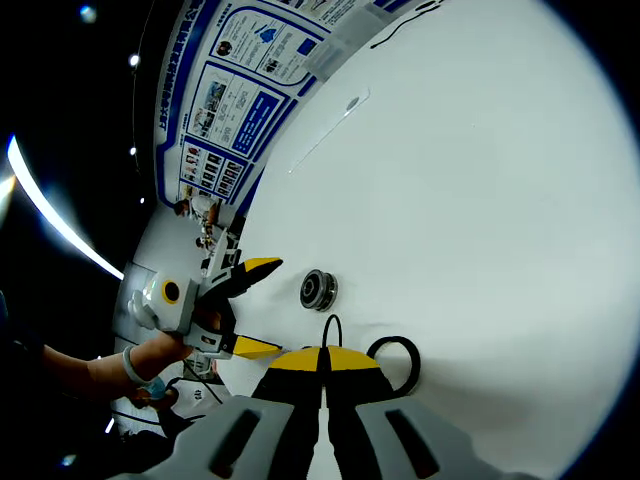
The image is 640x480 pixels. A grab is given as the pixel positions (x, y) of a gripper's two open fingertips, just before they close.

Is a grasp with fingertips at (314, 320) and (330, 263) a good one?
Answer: Yes

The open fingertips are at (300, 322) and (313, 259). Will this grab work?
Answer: No

